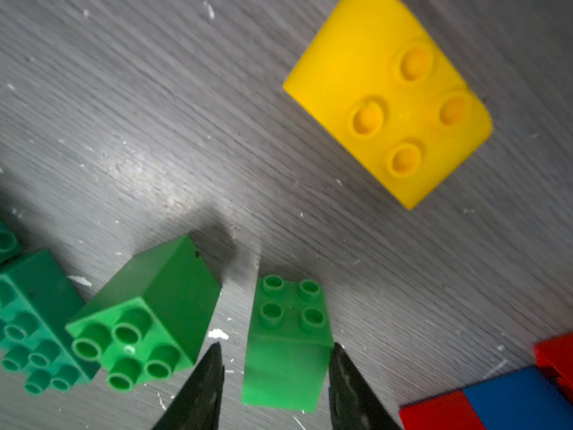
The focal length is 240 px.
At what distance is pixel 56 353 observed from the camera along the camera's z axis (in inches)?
4.22

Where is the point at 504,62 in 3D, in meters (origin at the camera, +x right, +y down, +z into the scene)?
(0.071, -0.046, 0.080)

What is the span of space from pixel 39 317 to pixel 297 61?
0.143 metres

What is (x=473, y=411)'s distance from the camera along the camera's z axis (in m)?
0.127

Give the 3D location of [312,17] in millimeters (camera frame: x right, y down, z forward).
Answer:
(8, -58, 76)

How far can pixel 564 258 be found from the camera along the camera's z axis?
10.6cm

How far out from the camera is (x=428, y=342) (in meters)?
0.126

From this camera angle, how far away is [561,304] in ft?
0.378

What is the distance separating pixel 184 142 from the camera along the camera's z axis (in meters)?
0.091

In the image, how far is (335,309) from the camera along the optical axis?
0.390 ft

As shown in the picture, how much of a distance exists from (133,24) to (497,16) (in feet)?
0.375

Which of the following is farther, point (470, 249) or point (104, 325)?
point (470, 249)

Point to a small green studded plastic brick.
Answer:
(285, 346)

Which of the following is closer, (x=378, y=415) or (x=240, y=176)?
(x=378, y=415)

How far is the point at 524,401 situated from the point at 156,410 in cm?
20.7

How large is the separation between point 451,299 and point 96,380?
204mm

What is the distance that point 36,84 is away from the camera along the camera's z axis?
0.084m
